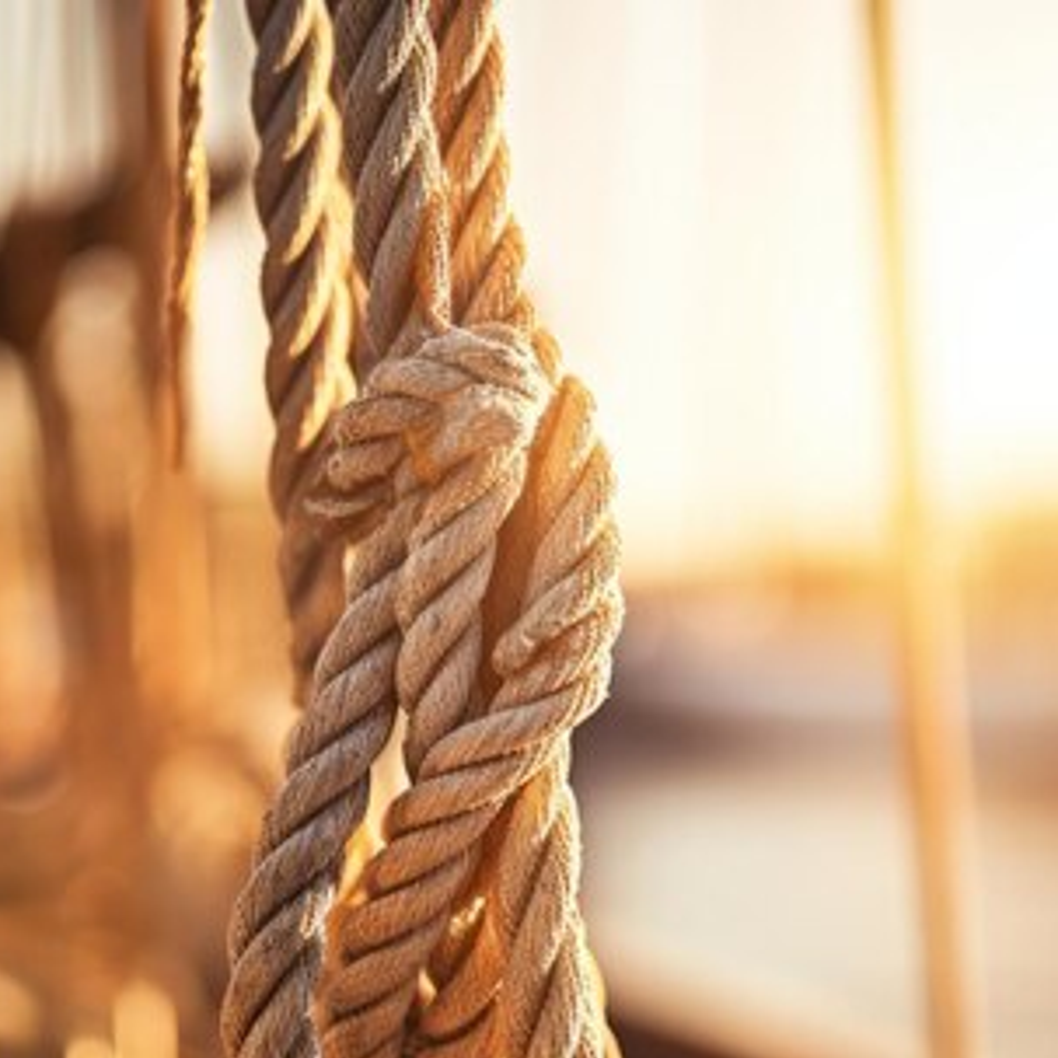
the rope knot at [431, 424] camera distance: 94.9cm
